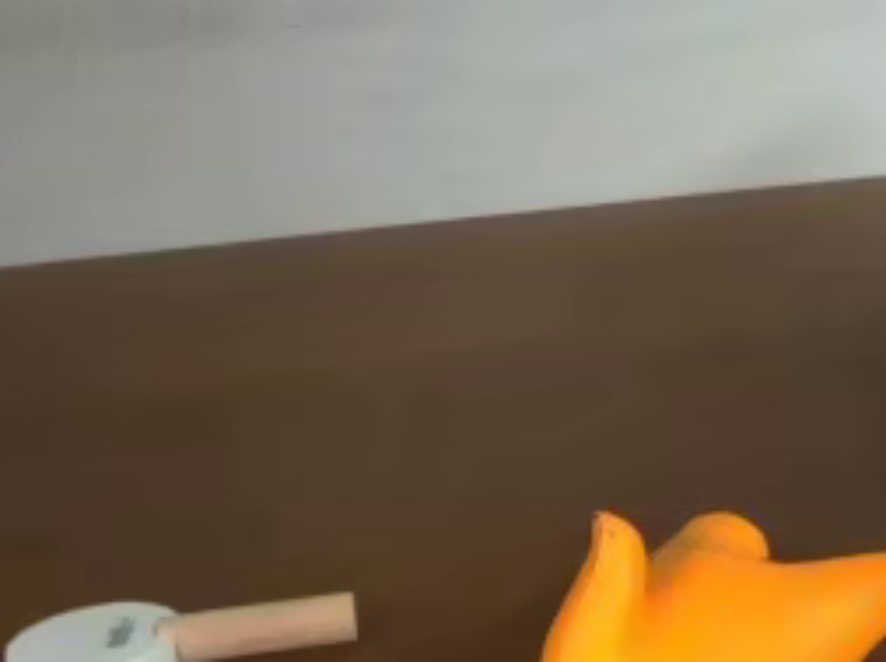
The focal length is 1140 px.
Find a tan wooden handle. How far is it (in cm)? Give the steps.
Position in the image: (292, 625)
Edge pixels: (174, 640), (355, 616)
Apparent size = sqrt((355 - 174)**2 + (640 - 616)**2) = 183 px
Actual size ~ 5.3 cm
Distance = focal length * actual size / apparent size = 1140 * 5.3 / 183 = 33.0 cm
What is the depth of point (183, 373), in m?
0.506
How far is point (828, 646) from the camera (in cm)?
26.3
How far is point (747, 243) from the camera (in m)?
0.566
